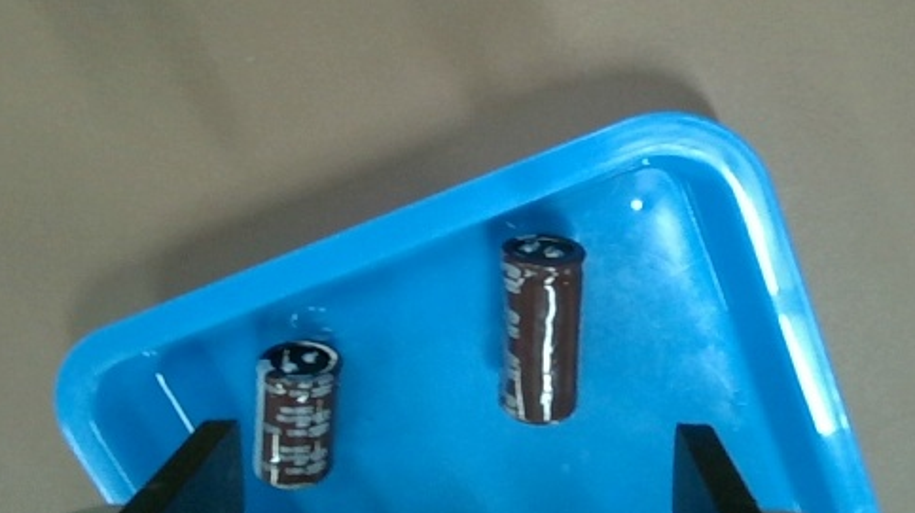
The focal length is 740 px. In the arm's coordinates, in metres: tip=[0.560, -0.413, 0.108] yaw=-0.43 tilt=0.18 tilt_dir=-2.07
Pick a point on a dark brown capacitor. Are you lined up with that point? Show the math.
Dark brown capacitor: at (542, 264)
Where the gripper would land: (479, 274)
Offset right in the image ≈ 0.023 m
Offset up in the image ≈ 0.015 m
Image right, in the arm's axes = (cos(yaw), sin(yaw)) = (cos(-0.43), sin(-0.43)) = (0.909, -0.417)
Image up, in the arm's axes = (-sin(yaw), cos(yaw)) = (0.417, 0.909)
Move = offset right × image right + offset up × image up = 0.023 × (0.909, -0.417) + 0.015 × (0.417, 0.909) = (0.027, 0.004) m
Target = tip + move = (0.560, -0.413) + (0.027, 0.004) = (0.587, -0.409) m
Distance to move = √(0.027² + 0.004²) = 0.027 m
Lined up (within 0.02 m)? 0.027 ≥ 0.02, so no
